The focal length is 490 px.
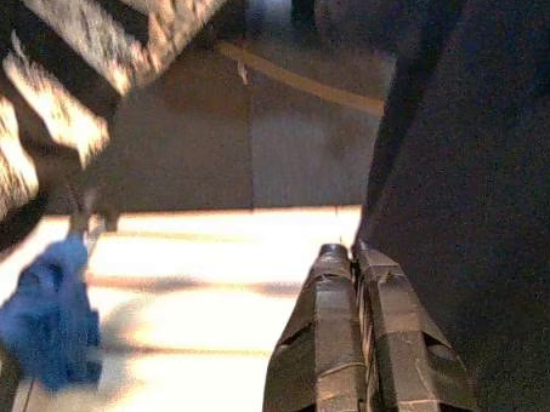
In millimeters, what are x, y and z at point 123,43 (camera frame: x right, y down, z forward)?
(-120, -130, 393)

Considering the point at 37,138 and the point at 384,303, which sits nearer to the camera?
the point at 384,303

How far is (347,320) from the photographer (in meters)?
0.076

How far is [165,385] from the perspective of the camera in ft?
2.693

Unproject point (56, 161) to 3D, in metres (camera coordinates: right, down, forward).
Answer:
(-0.172, -0.036, 0.396)

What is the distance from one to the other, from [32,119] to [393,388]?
384mm

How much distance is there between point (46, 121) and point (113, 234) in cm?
65.6

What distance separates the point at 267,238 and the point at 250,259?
2.51 inches

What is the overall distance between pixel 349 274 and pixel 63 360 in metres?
0.795

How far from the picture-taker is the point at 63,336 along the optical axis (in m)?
0.748

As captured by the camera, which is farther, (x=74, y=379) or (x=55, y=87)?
(x=74, y=379)

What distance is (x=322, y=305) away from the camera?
3.13 inches

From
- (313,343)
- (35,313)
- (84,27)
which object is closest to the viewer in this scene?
(313,343)

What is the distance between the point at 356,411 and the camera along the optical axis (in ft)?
0.205

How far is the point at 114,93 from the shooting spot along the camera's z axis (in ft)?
1.345

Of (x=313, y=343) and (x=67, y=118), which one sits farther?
(x=67, y=118)

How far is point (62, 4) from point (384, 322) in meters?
0.373

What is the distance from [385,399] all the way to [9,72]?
1.268 ft

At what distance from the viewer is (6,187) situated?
37.8cm

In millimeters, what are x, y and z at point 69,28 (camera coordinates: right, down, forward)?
(-154, -135, 374)

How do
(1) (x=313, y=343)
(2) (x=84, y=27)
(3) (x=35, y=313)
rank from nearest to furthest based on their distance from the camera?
(1) (x=313, y=343)
(2) (x=84, y=27)
(3) (x=35, y=313)

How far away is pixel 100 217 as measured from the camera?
105.3 centimetres

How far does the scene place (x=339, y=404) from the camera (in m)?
0.063
